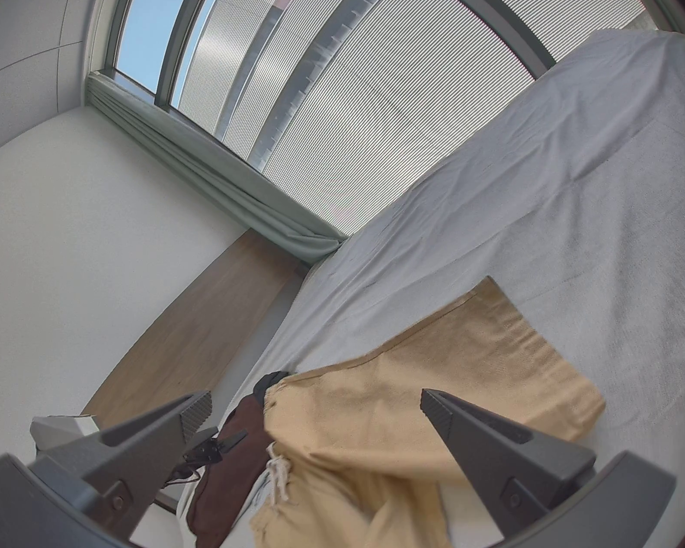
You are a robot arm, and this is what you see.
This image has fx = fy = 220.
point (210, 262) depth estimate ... 42.7 inches
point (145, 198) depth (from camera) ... 38.1 inches
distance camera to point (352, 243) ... 41.4 inches
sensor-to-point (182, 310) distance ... 33.9 inches
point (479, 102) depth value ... 29.1 inches
